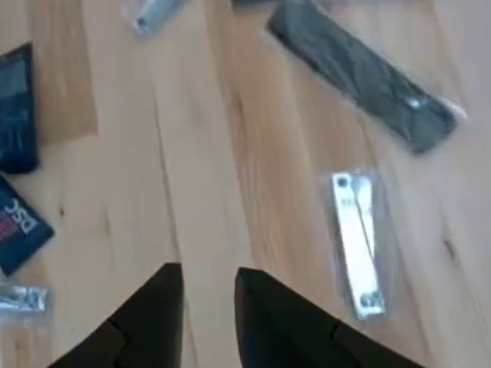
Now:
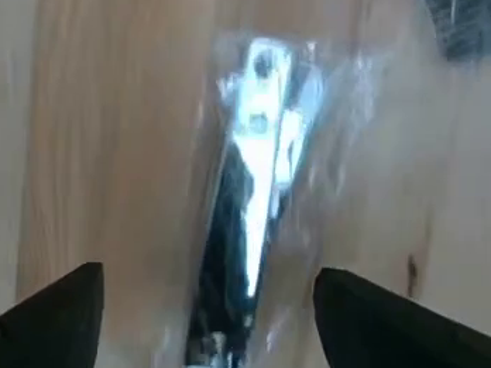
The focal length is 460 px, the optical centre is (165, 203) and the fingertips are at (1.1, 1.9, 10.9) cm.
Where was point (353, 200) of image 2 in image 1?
[403, 220]
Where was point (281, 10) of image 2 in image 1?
[339, 159]
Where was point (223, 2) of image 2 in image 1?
[314, 164]
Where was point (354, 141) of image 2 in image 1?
[392, 197]
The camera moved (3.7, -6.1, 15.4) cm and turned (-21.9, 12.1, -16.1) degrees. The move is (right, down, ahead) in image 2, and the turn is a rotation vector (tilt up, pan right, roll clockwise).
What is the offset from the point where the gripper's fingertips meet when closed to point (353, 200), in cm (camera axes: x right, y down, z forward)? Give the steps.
Same point in image 1: (403, 220)
Lens distortion: small
Corrected for the turn = (403, 220) rotated by (21.9, -12.1, 16.1) degrees = (307, 97)
Shift in y = 97 - 200 = -103 px
Pixels from centre = 97 - 203 = -106 px
Depth = (focal length * move down - pixels from centre * move ahead) / shift = (460 * (-6.1) - (-106) * 15.4) / (-103) = (-2806 - (-1632.4)) / (-103) = -1173.6 / (-103) = 11.4 cm
Right of the camera = (x - centre x) * depth / focal length = (353 - 165) * 11.4 / 460 = 4.7 cm
Down from the camera = (y - centre y) * depth / focal length = (200 - 203) * 11.4 / 460 = -0.1 cm
Offset = (right, down, depth) - fingertips = (4.7, -0.1, 11.4) - (1.1, 1.9, 10.9) = (3.6, -2.0, 0.5) cm
Between the fingers? maybe
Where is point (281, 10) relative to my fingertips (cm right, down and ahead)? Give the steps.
Same point in image 1: (339, 159)
Lens distortion: small
Corrected for the turn = (339, 159) rotated by (21.9, -12.1, 16.1) degrees = (277, 17)
Shift in y = 17 - 10 = 7 px, too small to triangulate
Estimated depth: about 10.9 cm
Right of the camera = (x - centre x) * depth / focal length = (281 - 165) * 10.9 / 460 = 2.7 cm
Down from the camera = (y - centre y) * depth / focal length = (10 - 203) * 10.9 / 460 = -4.6 cm
Offset = (right, down, depth) - fingertips = (2.7, -4.6, 10.9) - (1.1, 1.9, 10.9) = (1.6, -6.5, 0.0) cm
Between the fingers? no
